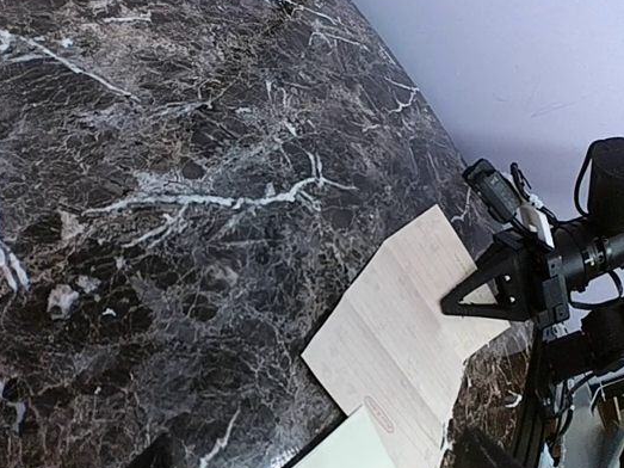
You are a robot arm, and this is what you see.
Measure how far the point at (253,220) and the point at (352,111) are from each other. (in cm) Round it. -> 22 cm.
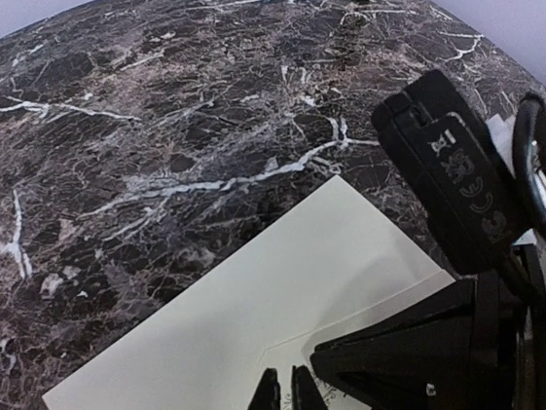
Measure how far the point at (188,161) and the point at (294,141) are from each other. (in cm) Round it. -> 7 cm.
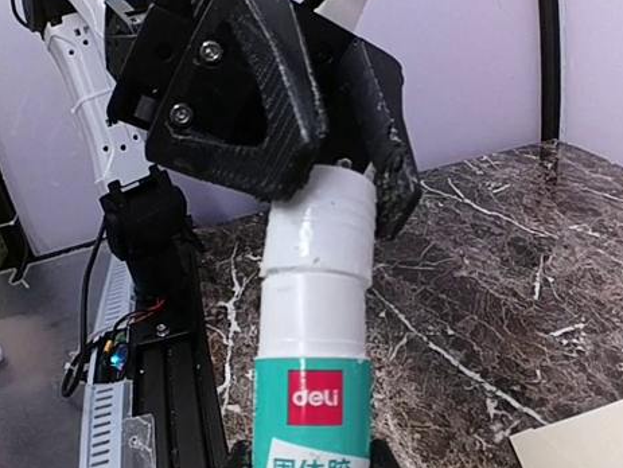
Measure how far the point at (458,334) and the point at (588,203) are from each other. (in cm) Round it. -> 34 cm.
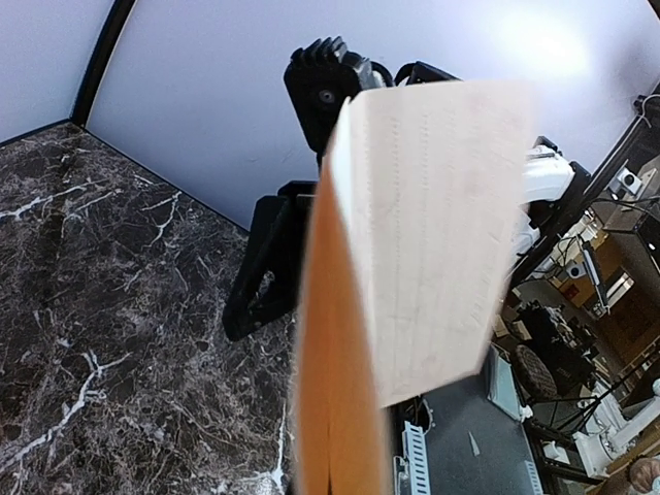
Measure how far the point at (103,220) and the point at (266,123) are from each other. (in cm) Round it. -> 34 cm.
